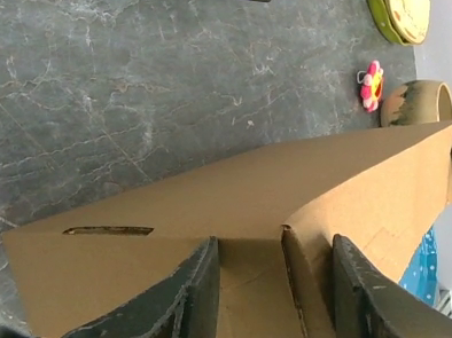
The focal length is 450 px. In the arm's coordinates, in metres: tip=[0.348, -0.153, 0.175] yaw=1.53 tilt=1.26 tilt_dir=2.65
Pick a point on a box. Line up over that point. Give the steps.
Box: pixel (273, 202)
Going straight down, the gripper lands at: (276, 242)
Gap right in the picture ≈ 0.012 m
Gap up in the picture ≈ 0.016 m
Picture right, in the arm's axes = (cos(yaw), sin(yaw)) = (cos(1.53), sin(1.53)) = (0.041, 0.999)
Picture up, in the arm's axes = (-sin(yaw), cos(yaw)) = (-0.999, 0.041)
Move = gap right · picture right + gap up · picture up = 0.012 · (0.041, 0.999) + 0.016 · (-0.999, 0.041) = (-0.015, 0.013) m
Goal = tip + move = (0.348, -0.153) + (-0.015, 0.013) = (0.333, -0.140) m
Length of the move = √((-0.015)² + 0.013²) = 0.01985 m
Lined up before the move (within 0.02 m)? 0.01985 < 0.02, so yes
